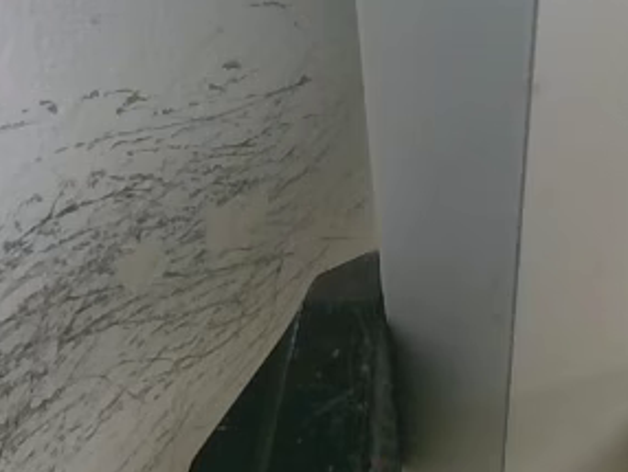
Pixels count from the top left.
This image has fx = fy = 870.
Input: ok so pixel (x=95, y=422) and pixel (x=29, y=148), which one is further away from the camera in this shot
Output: pixel (x=95, y=422)
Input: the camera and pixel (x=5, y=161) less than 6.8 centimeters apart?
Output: no
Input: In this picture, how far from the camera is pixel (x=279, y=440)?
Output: ~6.6 centimeters
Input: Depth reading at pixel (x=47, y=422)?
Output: ~11.4 centimeters
